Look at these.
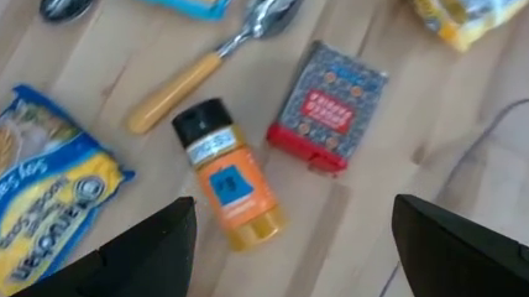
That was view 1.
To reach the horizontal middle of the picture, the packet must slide right.
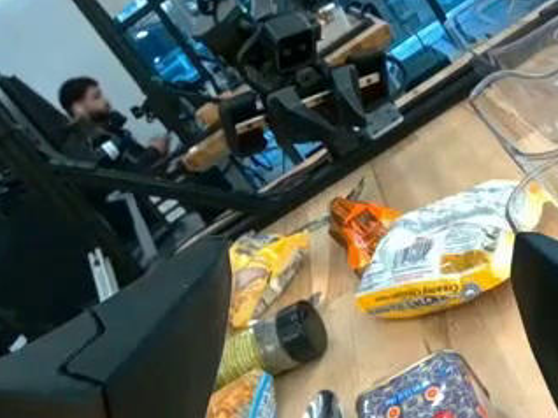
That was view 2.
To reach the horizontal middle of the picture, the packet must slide left.
